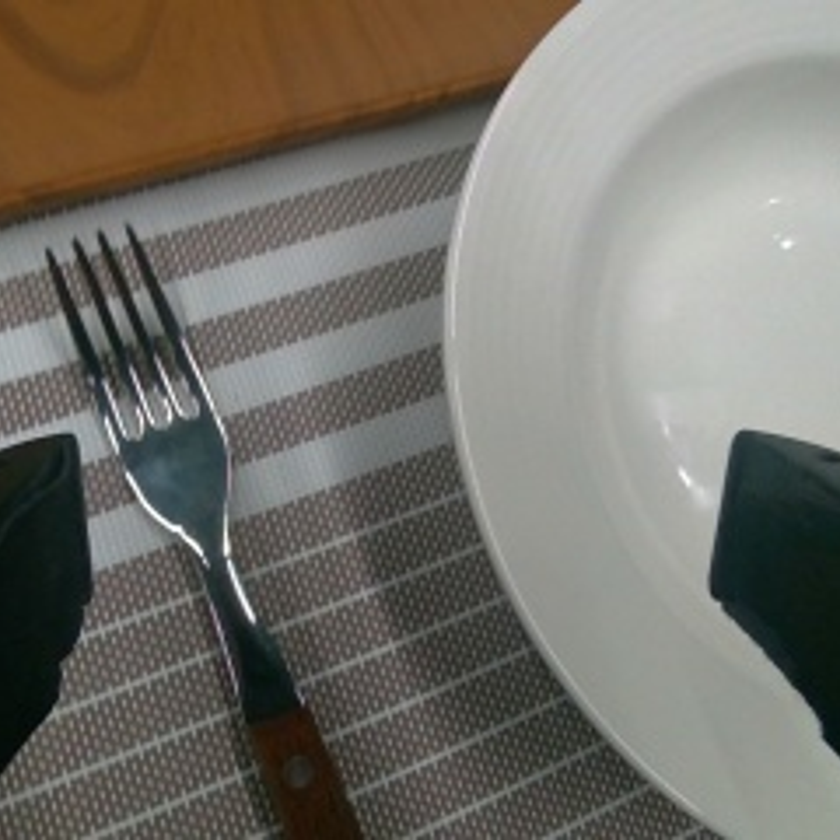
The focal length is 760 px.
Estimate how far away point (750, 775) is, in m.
0.142
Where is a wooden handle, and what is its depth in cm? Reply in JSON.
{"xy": [295, 768], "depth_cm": 15.5}
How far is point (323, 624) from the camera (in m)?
0.167
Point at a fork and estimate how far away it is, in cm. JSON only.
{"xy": [152, 400], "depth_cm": 16.9}
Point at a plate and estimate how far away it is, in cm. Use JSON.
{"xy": [764, 250], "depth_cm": 18.9}
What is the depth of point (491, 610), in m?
0.173
